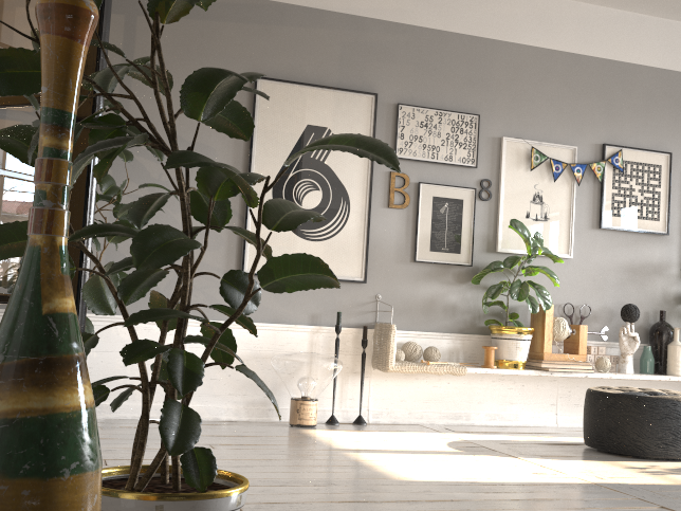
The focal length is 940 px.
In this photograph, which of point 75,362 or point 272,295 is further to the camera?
point 272,295

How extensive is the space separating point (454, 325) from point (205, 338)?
14.1 feet

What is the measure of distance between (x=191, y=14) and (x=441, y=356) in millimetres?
2685

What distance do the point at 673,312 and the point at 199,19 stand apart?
153 inches

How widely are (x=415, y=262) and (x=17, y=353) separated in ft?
16.0

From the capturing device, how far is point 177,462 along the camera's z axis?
2019 millimetres

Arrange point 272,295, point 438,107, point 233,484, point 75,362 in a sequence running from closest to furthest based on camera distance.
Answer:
point 75,362
point 233,484
point 272,295
point 438,107

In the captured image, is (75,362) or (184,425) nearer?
(75,362)

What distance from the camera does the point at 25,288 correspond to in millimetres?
1372

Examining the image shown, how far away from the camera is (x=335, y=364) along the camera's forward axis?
549 cm

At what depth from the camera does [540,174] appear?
6414 mm

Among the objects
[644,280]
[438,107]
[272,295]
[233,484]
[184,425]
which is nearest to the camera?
[184,425]

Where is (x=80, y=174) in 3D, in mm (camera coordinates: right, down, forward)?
(-689, -217, 2524)

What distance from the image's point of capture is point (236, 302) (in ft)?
6.95

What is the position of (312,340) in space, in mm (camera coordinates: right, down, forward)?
(-174, 531, 5900)

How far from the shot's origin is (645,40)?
22.1 ft

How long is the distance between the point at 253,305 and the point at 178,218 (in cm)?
362

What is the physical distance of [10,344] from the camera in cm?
135

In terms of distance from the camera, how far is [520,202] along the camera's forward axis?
20.8 ft

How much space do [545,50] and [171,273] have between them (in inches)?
118

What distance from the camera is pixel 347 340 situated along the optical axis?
19.6ft

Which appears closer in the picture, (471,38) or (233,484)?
(233,484)

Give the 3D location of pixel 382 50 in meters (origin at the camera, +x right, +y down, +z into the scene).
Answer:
(0.28, -1.35, 6.12)
